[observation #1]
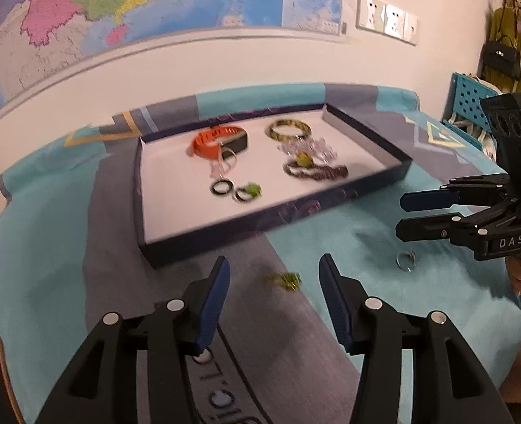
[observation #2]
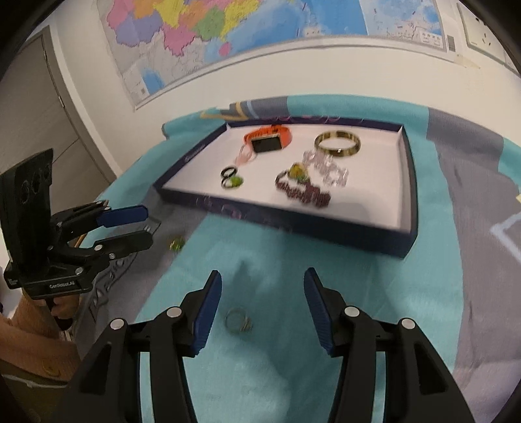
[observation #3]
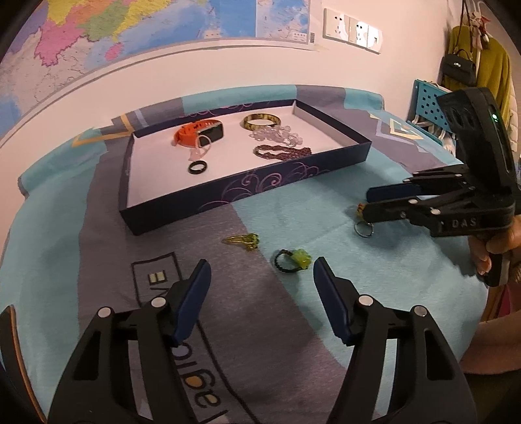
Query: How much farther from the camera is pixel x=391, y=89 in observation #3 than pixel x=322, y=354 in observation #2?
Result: 17.2 inches
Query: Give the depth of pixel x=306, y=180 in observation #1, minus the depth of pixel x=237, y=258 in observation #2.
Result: 2.9 inches
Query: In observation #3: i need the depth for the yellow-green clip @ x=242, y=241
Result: 6.1 inches
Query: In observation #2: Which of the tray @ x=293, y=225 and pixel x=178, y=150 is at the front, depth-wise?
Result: the tray @ x=293, y=225
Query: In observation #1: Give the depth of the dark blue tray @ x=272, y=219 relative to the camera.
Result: 7.2 inches
